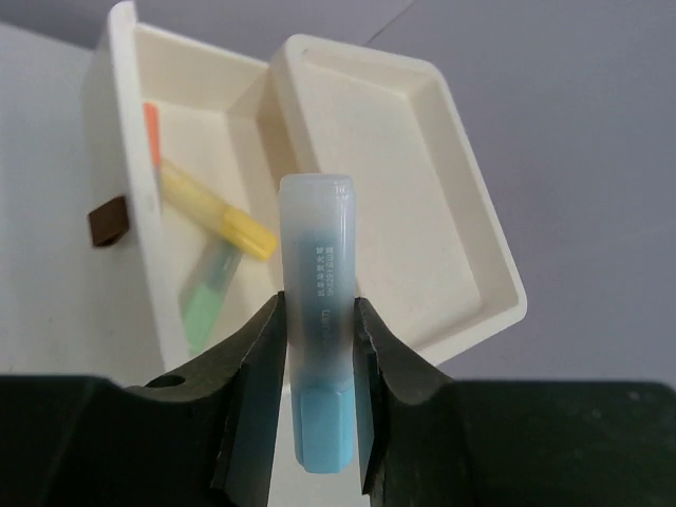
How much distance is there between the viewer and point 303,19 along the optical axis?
0.527 m

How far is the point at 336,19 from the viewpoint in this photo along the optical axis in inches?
21.37

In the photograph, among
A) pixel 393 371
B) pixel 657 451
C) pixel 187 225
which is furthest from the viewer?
pixel 187 225

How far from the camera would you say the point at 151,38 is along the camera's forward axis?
0.252m

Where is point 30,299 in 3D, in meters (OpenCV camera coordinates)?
(-0.267, 0.034, 0.354)

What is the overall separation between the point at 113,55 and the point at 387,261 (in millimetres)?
220

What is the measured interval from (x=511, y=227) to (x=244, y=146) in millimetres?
320

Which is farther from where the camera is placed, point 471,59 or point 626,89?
point 471,59

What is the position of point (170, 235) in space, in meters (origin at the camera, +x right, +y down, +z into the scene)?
(-0.114, -0.017, 0.280)

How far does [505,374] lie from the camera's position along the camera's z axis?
0.500m

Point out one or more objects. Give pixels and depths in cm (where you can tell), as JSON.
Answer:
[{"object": "yellow marker", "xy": [217, 211], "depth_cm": 30.2}, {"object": "green marker", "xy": [206, 297], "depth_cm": 28.0}, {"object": "orange marker", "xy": [153, 131]}, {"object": "blue highlighter", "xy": [318, 226], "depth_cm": 12.8}]

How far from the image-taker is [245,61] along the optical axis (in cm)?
29.3

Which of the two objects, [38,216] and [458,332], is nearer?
[458,332]

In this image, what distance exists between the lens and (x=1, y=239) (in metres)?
0.354

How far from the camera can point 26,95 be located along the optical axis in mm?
408

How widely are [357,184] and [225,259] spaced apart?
11.6cm

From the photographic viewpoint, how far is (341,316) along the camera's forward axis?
0.138m

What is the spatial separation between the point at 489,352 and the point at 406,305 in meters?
0.252
